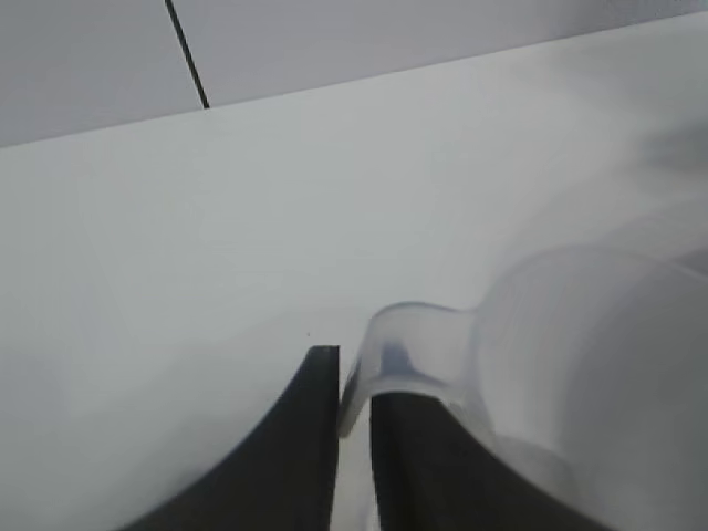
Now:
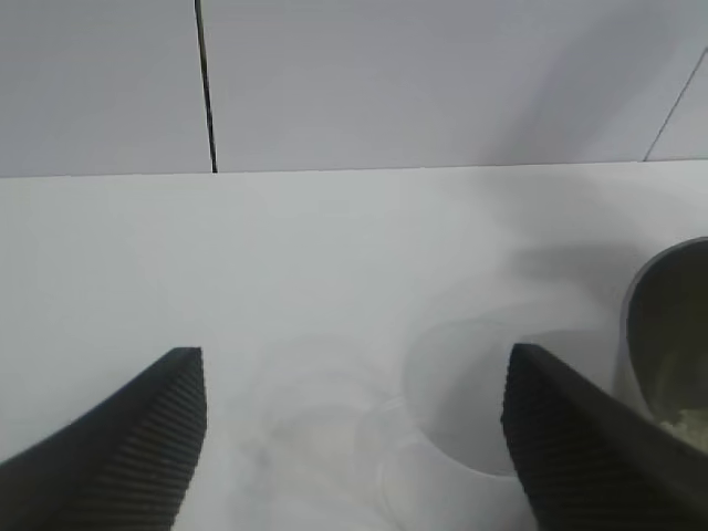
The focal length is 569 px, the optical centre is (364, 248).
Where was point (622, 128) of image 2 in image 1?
out of view
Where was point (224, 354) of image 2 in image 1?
[220, 347]
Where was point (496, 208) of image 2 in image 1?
[583, 91]
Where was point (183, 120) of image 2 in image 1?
[146, 43]
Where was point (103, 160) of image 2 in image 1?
[64, 116]
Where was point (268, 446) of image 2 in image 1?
hidden
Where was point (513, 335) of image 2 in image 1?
[646, 263]
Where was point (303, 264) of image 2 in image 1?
[324, 207]
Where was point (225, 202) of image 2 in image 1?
[217, 144]
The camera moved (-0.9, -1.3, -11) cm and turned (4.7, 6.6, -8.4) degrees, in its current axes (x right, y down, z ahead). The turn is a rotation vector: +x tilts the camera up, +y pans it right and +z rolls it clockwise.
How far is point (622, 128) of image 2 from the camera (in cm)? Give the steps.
In image 1: out of view, so can't triangulate
Depth ≈ 50.9 cm
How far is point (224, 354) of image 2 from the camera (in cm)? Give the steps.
In image 1: (220, 347)
Lens distortion: small
Without the rotation = (220, 347) rotated by (-4.7, -6.6, 8.4) degrees = (128, 372)
Disparity in x = 128 - 224 = -96 px
Pixels from centre = 128 - 364 = -236 px
Depth = (focal length * move right - pixels from centre * move ahead) / disparity = (569 * (-0.9) - (-236) * (-11)) / (-96) = (-512.1 - 2596) / (-96) = -3108.1 / (-96) = 32.4 cm
